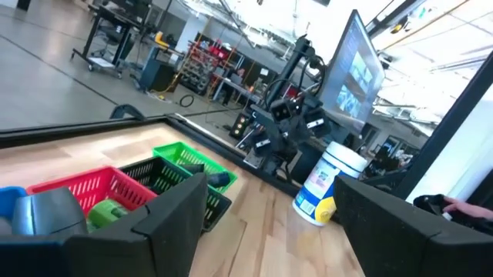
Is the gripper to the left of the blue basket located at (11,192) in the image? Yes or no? no
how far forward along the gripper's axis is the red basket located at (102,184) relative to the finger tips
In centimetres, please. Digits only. 19
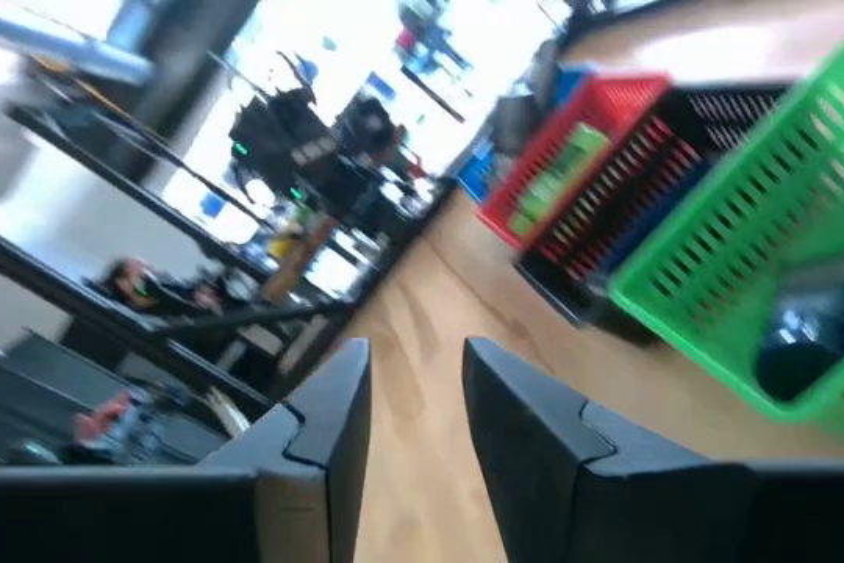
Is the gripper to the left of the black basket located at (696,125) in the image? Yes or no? yes
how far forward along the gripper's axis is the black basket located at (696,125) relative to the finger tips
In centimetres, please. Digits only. 25
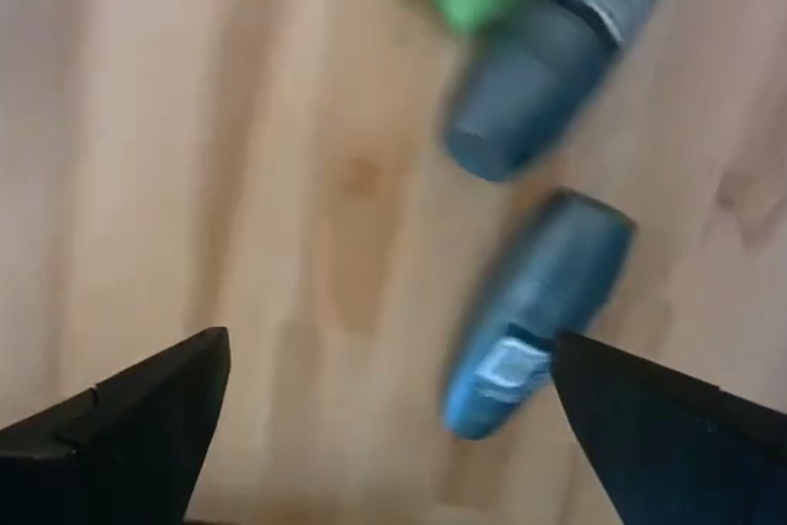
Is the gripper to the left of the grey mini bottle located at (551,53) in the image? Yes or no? yes
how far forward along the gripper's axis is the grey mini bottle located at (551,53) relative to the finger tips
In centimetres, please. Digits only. 9
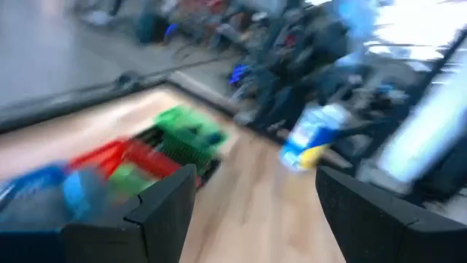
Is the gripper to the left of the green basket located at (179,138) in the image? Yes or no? no
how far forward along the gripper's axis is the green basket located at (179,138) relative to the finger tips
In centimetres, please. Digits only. 36
